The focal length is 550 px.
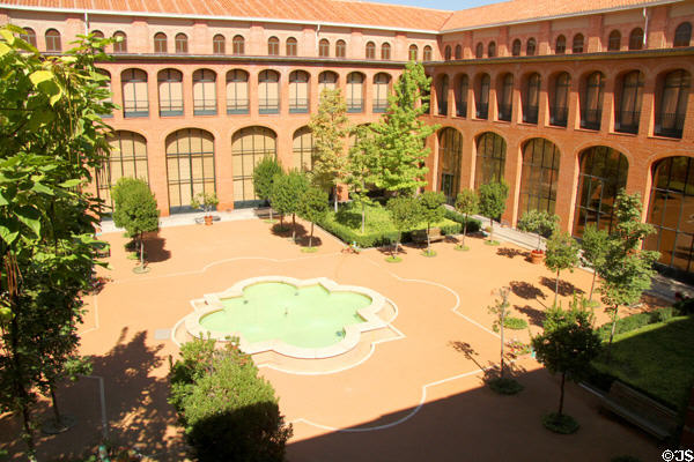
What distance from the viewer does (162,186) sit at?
40500 millimetres

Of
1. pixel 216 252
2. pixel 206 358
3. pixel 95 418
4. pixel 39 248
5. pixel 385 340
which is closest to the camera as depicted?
pixel 39 248

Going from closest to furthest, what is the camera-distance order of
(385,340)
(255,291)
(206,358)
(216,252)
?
(206,358) < (385,340) < (255,291) < (216,252)

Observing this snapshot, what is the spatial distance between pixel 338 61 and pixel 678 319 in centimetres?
3031

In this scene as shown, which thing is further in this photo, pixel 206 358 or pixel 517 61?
pixel 517 61

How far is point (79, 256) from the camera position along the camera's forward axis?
24.5 ft

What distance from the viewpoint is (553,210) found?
3744 centimetres

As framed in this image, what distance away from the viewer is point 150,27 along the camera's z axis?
126 ft

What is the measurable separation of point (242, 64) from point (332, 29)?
27.3 feet

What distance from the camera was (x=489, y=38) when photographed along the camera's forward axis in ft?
139

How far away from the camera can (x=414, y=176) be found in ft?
126

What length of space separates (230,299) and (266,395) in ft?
50.1

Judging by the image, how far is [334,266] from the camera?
105ft

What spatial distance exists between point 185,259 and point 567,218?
961 inches

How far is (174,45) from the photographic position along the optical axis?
3919cm

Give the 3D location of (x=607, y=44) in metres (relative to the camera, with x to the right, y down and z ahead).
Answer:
(16.14, -11.56, 33.84)

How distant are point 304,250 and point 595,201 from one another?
18530mm

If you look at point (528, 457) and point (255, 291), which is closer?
point (528, 457)

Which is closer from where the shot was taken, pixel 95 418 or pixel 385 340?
pixel 95 418

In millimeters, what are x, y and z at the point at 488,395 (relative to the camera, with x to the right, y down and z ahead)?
(4970, 5781, 19188)

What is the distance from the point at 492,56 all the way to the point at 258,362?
31.8 metres

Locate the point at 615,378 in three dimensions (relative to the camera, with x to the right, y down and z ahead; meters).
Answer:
(9.46, 5.19, 19.25)

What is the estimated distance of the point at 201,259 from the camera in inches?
1286
